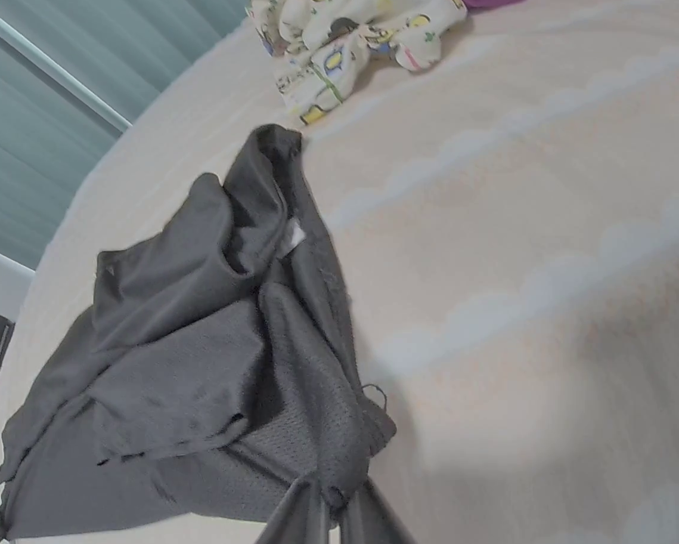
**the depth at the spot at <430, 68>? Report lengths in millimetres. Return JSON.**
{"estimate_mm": 180}

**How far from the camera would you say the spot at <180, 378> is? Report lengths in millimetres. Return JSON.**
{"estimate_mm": 130}

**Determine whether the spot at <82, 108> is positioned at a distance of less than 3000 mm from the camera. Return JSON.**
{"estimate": true}

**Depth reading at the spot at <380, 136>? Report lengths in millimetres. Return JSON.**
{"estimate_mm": 167}

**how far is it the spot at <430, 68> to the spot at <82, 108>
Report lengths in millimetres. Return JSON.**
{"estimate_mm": 1814}

